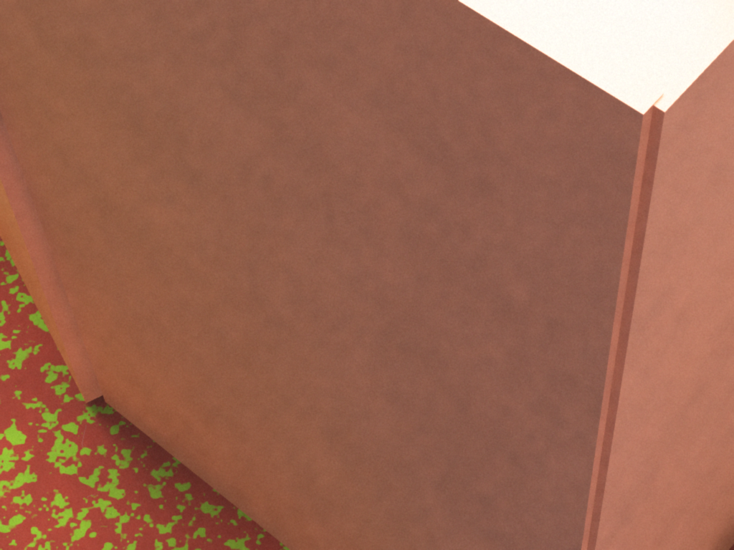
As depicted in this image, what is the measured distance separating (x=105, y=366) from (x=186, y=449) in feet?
0.207

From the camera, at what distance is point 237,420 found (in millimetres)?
870

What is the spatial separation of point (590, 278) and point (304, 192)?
135mm

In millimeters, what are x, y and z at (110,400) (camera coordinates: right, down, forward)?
(-146, 71, 1015)

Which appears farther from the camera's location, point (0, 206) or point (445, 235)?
point (0, 206)

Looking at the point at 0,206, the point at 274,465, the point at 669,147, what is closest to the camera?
the point at 669,147

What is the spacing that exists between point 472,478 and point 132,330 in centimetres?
24.6

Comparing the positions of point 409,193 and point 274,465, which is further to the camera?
point 274,465

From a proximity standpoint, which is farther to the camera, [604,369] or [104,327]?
[104,327]

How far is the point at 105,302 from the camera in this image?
0.885 metres

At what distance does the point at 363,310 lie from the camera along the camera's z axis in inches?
26.09

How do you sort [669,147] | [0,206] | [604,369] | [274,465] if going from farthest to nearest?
[0,206] → [274,465] → [604,369] → [669,147]

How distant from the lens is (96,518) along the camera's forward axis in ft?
3.235

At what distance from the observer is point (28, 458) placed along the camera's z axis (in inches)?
39.66

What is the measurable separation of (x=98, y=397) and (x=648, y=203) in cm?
59.3

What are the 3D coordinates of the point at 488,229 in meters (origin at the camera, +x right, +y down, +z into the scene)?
(0.037, -0.014, 0.548)

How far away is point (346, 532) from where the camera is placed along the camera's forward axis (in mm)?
875

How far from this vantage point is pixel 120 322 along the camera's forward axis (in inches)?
35.10

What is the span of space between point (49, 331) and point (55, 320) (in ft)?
0.364

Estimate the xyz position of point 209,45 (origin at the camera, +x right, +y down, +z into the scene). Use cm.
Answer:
(-5.2, -7.6, 59.4)

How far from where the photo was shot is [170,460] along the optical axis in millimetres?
1003

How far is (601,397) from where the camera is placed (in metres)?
0.575

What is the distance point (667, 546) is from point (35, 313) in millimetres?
429
